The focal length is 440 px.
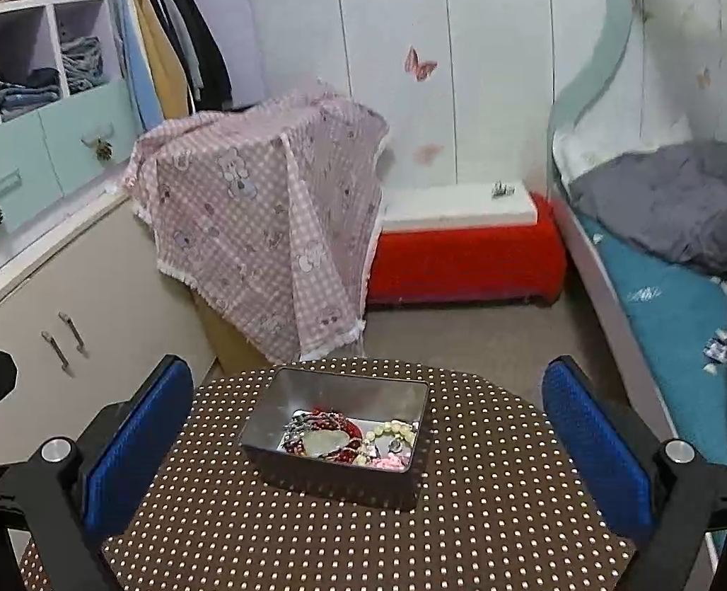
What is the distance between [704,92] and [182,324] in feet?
7.14

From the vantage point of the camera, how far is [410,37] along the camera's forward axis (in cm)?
139.3

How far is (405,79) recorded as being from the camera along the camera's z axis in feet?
4.89

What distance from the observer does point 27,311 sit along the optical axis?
0.71m

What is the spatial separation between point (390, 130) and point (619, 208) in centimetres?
91.3

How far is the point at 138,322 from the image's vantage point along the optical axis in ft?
3.54

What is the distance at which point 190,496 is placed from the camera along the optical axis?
1.187ft

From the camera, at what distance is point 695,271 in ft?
2.99

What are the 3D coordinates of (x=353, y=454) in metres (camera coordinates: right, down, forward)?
(-0.009, 0.148, 0.386)

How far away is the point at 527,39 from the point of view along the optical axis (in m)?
1.32

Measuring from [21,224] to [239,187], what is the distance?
0.56 m

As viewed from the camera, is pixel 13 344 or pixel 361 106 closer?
pixel 13 344

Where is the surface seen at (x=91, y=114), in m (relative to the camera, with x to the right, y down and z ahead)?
(-0.745, -0.465, 0.942)

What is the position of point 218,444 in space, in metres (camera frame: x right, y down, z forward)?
(-0.147, 0.156, 0.414)

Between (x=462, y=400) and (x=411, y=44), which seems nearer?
(x=462, y=400)

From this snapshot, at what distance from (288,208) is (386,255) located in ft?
1.90

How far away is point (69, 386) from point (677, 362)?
1305 millimetres

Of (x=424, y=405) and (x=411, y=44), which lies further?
(x=411, y=44)

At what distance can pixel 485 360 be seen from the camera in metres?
1.42

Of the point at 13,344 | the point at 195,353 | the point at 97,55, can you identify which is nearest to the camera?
the point at 13,344

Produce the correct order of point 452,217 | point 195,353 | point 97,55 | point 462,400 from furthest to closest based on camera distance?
point 452,217 → point 195,353 → point 97,55 → point 462,400

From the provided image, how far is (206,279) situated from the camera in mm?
1210

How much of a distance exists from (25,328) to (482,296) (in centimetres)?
143.5
